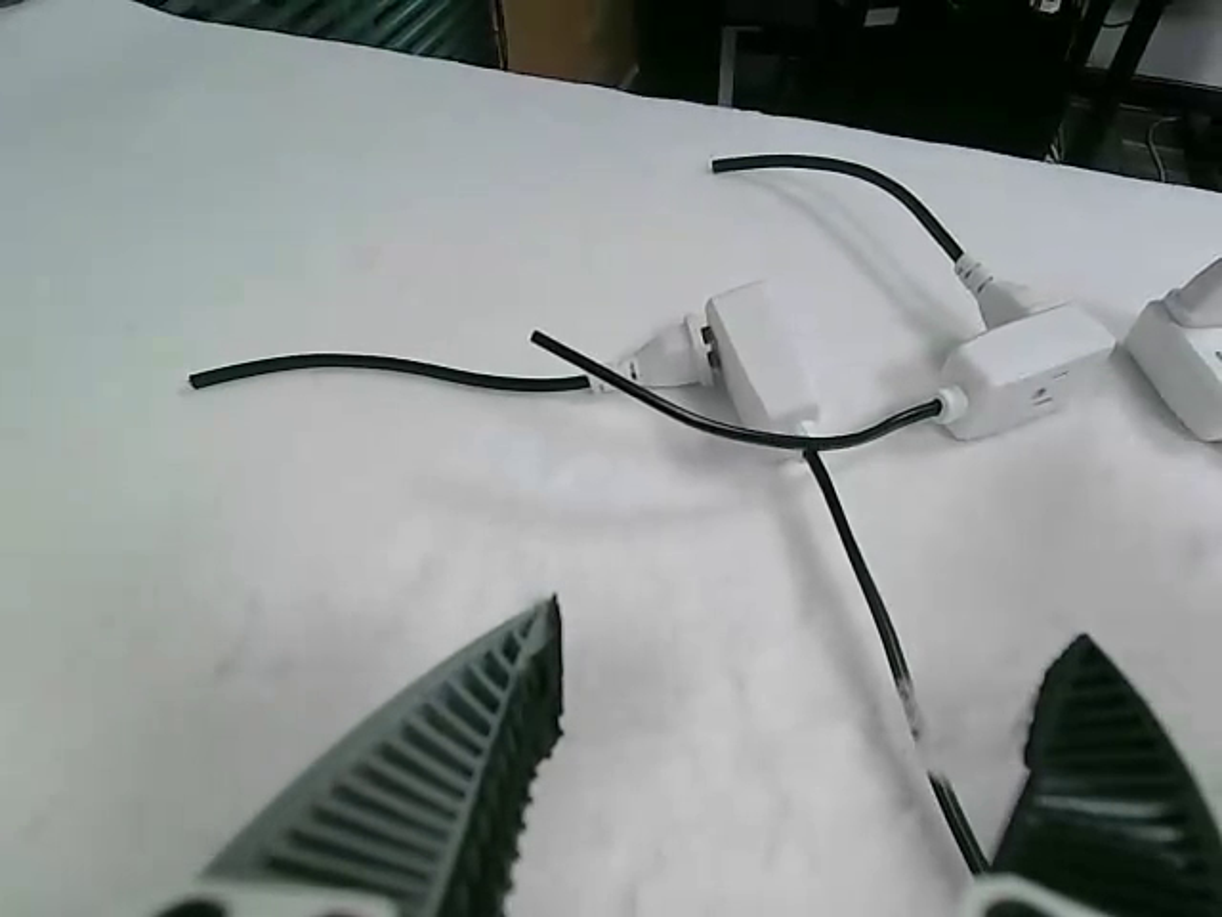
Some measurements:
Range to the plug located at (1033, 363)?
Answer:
Roughly 22.7 centimeters.
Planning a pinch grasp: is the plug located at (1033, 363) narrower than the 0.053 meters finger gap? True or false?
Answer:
true
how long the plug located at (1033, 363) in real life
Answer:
I make the plug located at (1033, 363) about 4.8 centimeters.
